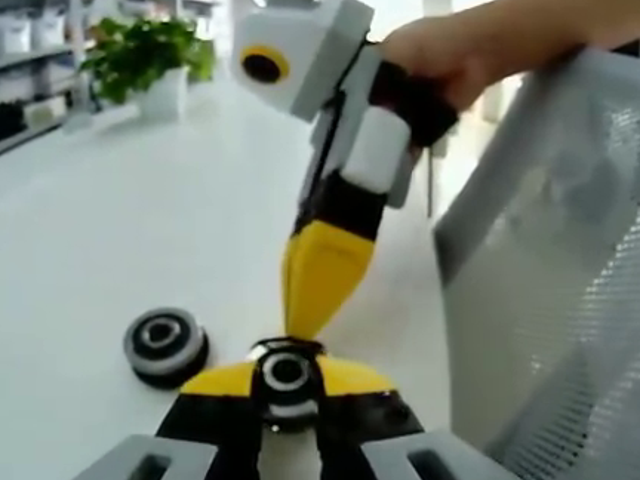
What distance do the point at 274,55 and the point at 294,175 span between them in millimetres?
214

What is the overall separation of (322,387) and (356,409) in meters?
0.018

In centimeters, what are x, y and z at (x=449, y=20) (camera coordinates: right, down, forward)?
(8.2, -12.7, 14.2)

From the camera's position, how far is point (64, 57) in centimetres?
163.5

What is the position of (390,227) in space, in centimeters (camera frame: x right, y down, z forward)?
(5.9, -1.0, 25.9)

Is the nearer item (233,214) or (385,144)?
(385,144)

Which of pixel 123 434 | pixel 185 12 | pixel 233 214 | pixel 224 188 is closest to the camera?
pixel 123 434

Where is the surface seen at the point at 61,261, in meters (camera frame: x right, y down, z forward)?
(-0.219, 0.023, 0.203)

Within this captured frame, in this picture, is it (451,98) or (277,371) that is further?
(451,98)

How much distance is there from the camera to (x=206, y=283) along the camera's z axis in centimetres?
19.7

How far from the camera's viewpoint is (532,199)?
0.191 m

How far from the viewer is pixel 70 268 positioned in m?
0.197

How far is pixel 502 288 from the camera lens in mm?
190

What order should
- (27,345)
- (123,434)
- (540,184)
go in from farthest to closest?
(540,184), (27,345), (123,434)

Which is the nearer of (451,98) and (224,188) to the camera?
(451,98)

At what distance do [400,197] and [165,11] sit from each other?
12.478ft

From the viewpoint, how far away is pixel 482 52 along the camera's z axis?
0.148 metres

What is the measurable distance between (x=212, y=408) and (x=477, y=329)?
0.172 metres

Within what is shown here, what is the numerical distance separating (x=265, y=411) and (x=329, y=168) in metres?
0.104

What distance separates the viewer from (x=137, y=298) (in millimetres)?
179

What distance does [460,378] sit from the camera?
0.154m

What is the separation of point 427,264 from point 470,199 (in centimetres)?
7.8

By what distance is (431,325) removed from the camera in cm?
17.1
